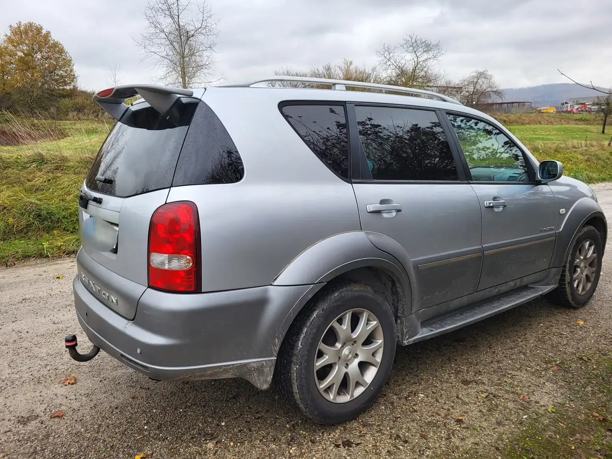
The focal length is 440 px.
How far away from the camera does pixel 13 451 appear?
7.49ft

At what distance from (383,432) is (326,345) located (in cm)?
57

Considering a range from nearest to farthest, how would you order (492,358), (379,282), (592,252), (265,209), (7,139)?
(265,209) < (379,282) < (492,358) < (592,252) < (7,139)

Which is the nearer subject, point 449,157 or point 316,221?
point 316,221

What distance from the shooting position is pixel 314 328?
2.25 m

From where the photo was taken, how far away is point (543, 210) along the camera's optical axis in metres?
3.59

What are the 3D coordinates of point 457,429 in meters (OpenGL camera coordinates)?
(0.83, -1.09, -2.42)

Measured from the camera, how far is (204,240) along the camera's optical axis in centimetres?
197

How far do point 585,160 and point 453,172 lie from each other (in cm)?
2100

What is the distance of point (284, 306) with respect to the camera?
2.15 metres

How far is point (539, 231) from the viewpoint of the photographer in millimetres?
3562

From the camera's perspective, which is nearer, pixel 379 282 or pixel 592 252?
pixel 379 282

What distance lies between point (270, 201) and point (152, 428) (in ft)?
4.75

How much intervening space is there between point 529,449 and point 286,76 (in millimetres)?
2450

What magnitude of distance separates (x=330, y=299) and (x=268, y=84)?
129 cm

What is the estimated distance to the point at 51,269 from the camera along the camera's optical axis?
18.5 feet

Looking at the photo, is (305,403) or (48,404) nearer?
(305,403)

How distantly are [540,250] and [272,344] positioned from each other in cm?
255

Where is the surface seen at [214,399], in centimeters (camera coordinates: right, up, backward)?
(-57, -105, -275)

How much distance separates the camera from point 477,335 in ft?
11.9

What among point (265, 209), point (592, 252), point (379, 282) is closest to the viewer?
point (265, 209)

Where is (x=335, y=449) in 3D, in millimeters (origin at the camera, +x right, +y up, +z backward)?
(150, -1130, -2281)

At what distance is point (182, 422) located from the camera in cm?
251
